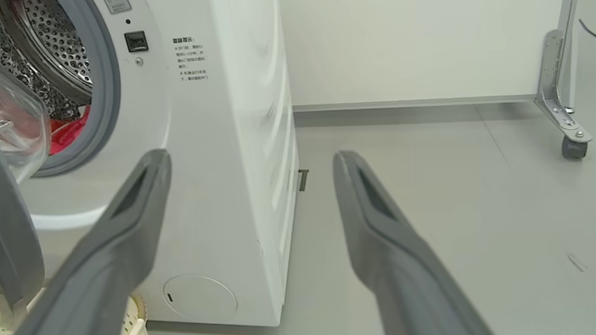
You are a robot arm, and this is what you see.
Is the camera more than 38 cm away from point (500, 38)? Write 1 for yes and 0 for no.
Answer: 1
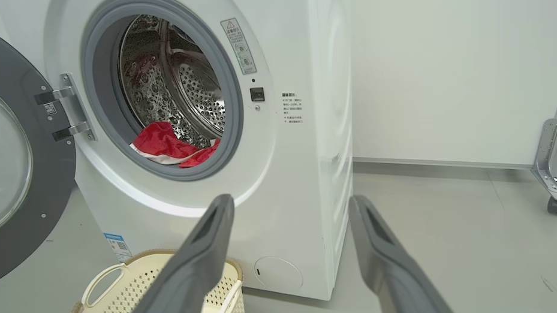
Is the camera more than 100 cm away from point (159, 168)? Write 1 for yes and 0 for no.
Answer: 0
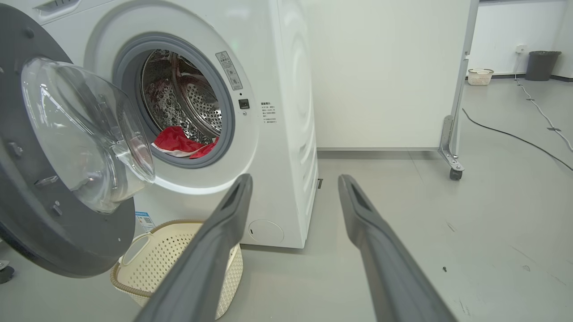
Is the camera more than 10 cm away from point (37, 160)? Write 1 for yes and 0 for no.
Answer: 1
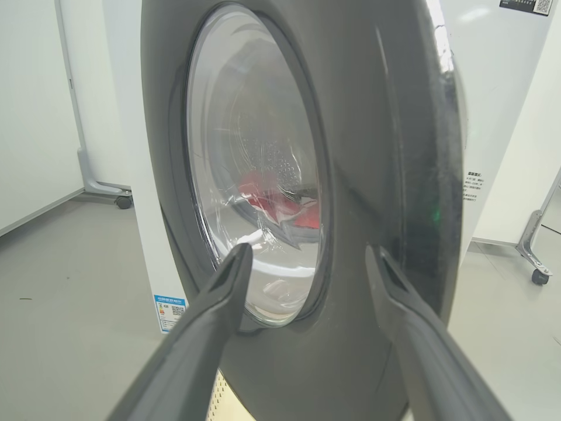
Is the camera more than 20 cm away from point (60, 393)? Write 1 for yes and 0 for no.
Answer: 1
